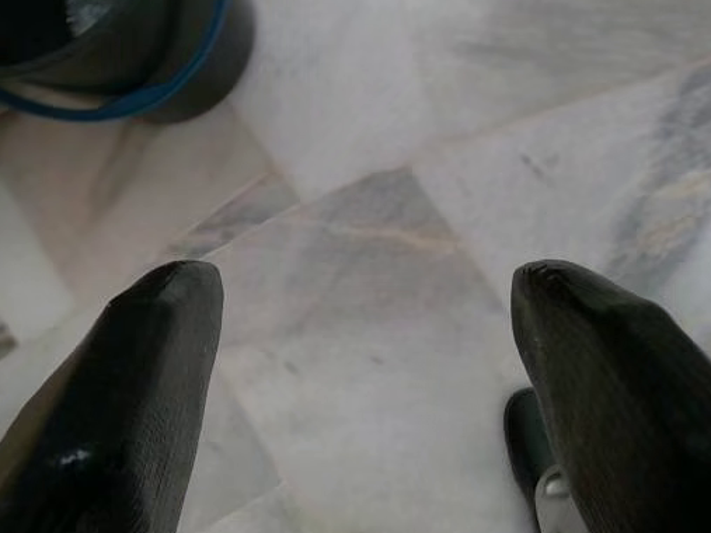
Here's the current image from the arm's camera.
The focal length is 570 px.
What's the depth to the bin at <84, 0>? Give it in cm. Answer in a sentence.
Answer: The distance from the camera to the bin at <84, 0> comes out to 66.0 cm.
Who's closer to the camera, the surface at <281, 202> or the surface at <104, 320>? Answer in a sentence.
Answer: From the camera's viewpoint, the closer of the surface at <281, 202> and the surface at <104, 320> is the surface at <104, 320>.
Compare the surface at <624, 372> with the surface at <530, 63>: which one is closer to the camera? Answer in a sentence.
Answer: Measured from the camera, the closer of the surface at <624, 372> and the surface at <530, 63> is the surface at <624, 372>.
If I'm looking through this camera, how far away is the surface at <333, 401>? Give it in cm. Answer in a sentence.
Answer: The surface at <333, 401> has a depth from the camera of 67.5 cm.
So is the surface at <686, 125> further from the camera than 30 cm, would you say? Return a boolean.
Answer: true
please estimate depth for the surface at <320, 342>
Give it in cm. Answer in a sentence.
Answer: Looking through the camera, the surface at <320, 342> is about 67.5 cm away.
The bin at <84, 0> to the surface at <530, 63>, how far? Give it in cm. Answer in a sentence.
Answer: From the bin at <84, 0> to the surface at <530, 63> it is 53.6 cm.
